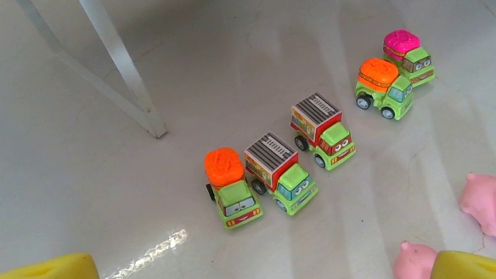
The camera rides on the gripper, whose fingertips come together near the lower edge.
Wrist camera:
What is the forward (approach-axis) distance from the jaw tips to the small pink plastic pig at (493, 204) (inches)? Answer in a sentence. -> Moving straight along its axis, the tool tip reaches the level of the small pink plastic pig at (493, 204) after 4.0 in.
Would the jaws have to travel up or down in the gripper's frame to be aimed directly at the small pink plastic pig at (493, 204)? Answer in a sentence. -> In the gripper frame, the vertical direction toward the small pink plastic pig at (493, 204) is down.
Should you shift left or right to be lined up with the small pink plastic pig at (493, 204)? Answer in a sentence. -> In this image, the small pink plastic pig at (493, 204) sits on the gripper's right.
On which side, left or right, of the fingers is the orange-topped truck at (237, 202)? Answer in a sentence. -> The side of the gripper that the orange-topped truck at (237, 202) is on is the left.
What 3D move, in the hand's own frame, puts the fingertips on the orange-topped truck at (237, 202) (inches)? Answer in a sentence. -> In the gripper's own frame, the offset from the fingertips to the orange-topped truck at (237, 202) is 0.6 in left, 2.3 in down and 4.5 in forward.
